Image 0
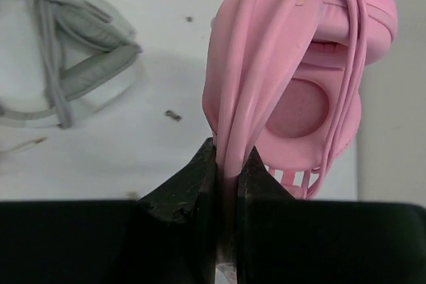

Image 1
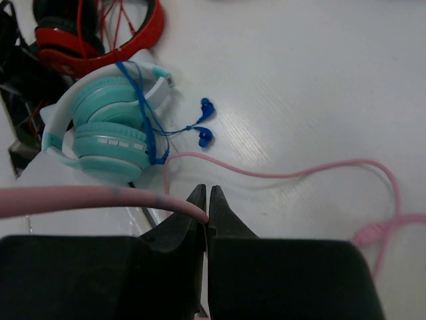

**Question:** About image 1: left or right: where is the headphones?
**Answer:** Left.

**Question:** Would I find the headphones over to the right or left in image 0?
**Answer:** Left.

